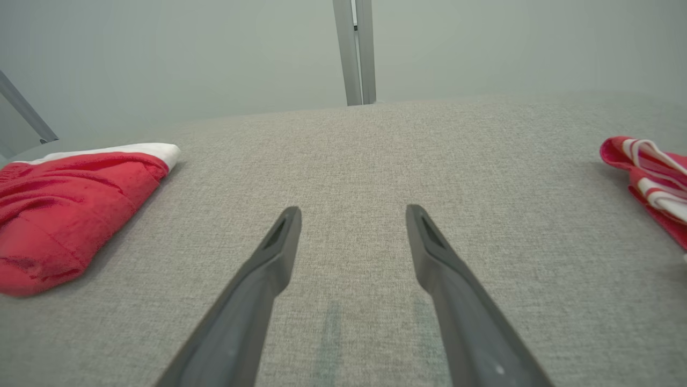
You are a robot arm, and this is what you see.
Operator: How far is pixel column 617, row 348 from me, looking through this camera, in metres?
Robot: Estimated at 0.116 metres.
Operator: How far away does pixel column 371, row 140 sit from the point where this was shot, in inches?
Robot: About 10.6 inches from the camera.
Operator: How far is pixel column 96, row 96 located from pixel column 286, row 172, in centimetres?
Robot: Straight line: 82.8 centimetres.
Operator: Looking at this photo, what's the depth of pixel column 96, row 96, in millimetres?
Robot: 713 millimetres.
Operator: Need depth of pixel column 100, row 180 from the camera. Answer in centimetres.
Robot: Its depth is about 20.7 centimetres.
